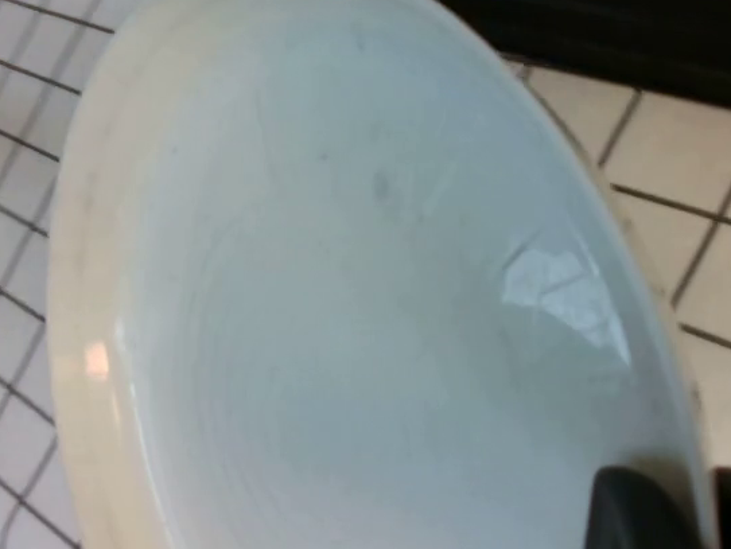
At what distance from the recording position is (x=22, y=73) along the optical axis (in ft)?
1.595

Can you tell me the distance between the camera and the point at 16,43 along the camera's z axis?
494mm

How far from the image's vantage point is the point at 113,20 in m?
0.455

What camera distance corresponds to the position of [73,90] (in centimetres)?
45.9

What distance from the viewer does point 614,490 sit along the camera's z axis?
10.6cm

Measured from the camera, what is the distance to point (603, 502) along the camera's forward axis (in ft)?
0.355

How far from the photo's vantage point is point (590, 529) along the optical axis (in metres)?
0.117

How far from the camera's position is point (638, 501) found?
10.1 cm
